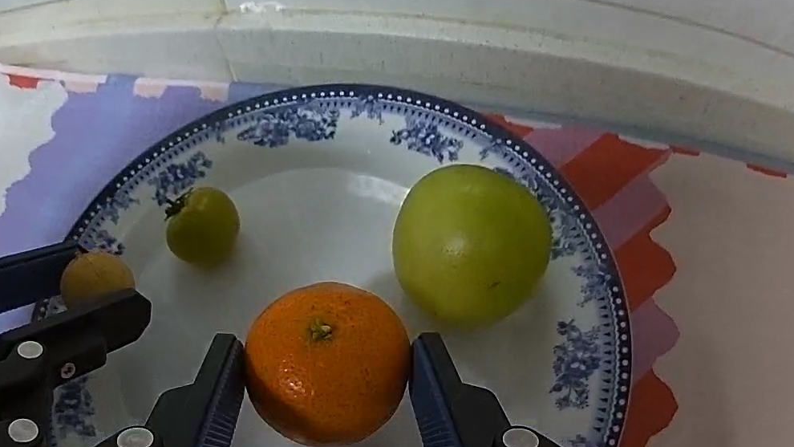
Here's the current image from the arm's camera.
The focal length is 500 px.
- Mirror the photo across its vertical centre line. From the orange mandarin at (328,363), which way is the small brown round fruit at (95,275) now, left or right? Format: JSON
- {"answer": "right"}
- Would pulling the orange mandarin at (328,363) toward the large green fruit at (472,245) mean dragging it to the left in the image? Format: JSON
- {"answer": "no"}
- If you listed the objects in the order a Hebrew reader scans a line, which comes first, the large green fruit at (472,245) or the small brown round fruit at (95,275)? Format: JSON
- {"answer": "the large green fruit"}
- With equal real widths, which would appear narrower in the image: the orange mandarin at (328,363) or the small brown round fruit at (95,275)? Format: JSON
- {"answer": "the small brown round fruit"}
